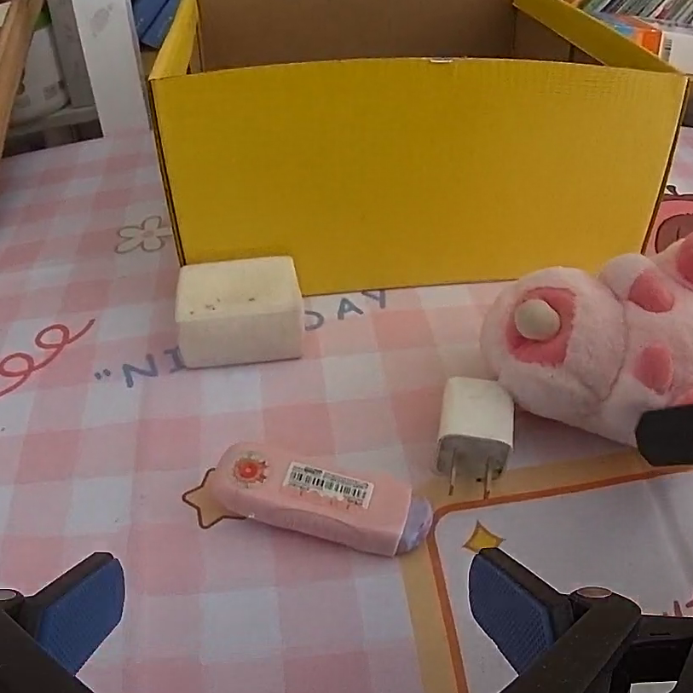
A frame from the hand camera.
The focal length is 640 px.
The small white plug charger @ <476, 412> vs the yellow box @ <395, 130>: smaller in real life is the small white plug charger.
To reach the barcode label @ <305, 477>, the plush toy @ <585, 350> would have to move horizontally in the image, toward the left.
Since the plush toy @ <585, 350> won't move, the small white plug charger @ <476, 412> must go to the right in the image to meet it.
